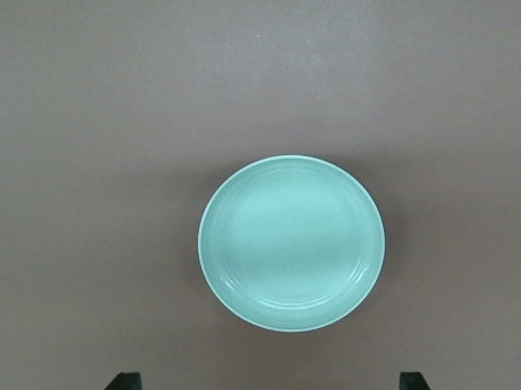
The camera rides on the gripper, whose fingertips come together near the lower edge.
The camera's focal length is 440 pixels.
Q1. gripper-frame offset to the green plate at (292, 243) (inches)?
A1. right 0.1 inches, then up 0.2 inches, then forward 12.6 inches

